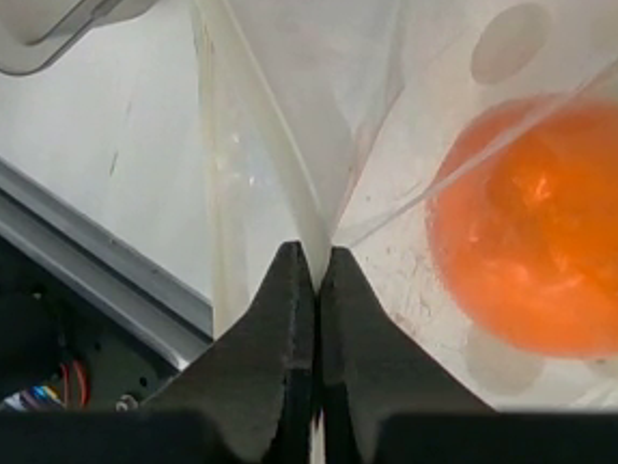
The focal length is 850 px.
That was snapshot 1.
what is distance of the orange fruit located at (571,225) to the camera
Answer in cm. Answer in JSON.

{"answer_cm": 24.6}

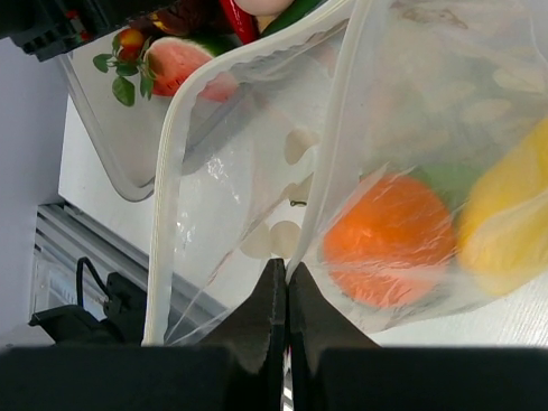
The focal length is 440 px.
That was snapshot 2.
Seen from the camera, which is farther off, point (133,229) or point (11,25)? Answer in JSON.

{"answer": "point (133,229)"}

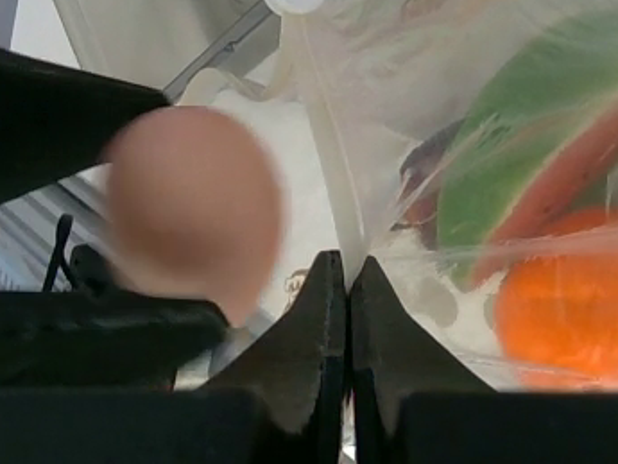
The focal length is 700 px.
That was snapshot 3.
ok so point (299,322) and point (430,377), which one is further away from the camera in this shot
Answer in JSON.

{"answer": "point (299,322)"}

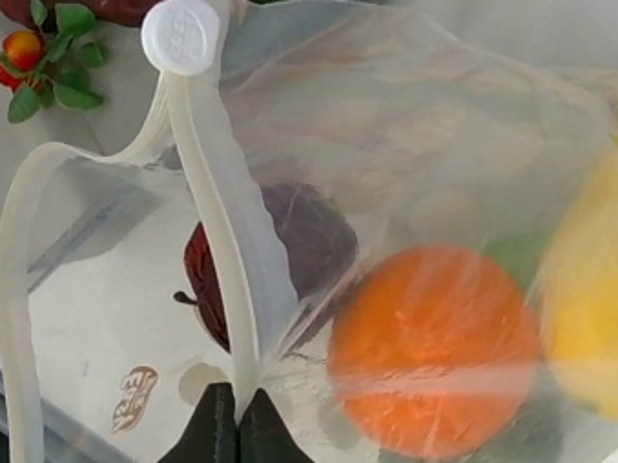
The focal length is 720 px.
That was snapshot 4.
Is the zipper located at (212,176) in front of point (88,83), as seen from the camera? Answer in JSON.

{"answer": true}

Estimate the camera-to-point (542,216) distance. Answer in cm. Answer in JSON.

{"answer_cm": 29.5}

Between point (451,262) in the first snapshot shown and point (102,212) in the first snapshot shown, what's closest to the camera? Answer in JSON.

{"answer": "point (451,262) in the first snapshot shown"}

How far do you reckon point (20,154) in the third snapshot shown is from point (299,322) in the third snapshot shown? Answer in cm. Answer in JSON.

{"answer_cm": 11.7}

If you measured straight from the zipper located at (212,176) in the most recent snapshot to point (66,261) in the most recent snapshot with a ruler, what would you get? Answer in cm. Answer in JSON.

{"answer_cm": 38.4}

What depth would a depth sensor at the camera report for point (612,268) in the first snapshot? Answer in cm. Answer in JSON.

{"answer_cm": 24.4}

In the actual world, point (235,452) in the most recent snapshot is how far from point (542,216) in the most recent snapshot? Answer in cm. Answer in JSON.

{"answer_cm": 21.9}

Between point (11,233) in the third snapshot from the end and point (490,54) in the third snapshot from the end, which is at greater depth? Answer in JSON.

{"answer": "point (11,233) in the third snapshot from the end"}

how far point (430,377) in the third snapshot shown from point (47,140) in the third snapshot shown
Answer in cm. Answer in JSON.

{"answer_cm": 14.0}

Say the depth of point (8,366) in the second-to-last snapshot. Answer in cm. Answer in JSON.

{"answer_cm": 13.8}

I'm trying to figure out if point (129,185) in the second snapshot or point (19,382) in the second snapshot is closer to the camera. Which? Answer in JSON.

{"answer": "point (19,382) in the second snapshot"}

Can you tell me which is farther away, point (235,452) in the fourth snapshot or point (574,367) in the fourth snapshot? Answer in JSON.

{"answer": "point (574,367) in the fourth snapshot"}

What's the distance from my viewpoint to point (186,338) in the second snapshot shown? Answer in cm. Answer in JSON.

{"answer_cm": 53.8}

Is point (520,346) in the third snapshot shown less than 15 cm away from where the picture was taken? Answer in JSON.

{"answer": false}

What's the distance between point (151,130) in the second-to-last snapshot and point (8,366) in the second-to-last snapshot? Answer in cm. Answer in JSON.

{"answer_cm": 6.7}

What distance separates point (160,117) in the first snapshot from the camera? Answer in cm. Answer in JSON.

{"answer_cm": 46.9}

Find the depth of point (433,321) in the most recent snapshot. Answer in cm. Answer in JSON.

{"answer_cm": 27.2}

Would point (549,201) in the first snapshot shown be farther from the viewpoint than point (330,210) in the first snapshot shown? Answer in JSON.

{"answer": true}

